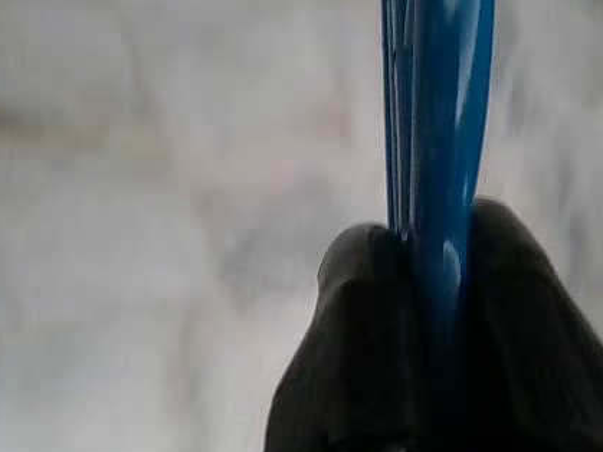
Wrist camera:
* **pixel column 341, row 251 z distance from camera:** 7.8 cm
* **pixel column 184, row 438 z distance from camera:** 69.3 cm
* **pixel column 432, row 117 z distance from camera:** 6.4 cm
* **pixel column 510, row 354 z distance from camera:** 5.7 cm
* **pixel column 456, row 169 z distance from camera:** 6.5 cm
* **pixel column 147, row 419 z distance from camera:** 68.1 cm
